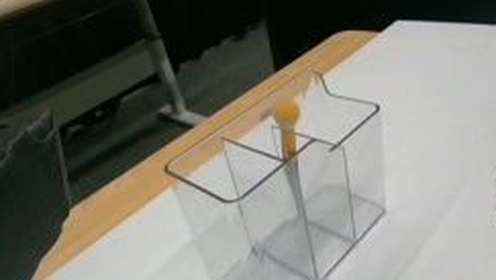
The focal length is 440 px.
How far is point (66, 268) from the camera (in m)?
0.347
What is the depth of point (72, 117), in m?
1.723
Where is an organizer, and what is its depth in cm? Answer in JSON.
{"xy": [278, 213], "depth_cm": 23.1}
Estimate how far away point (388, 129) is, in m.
0.413
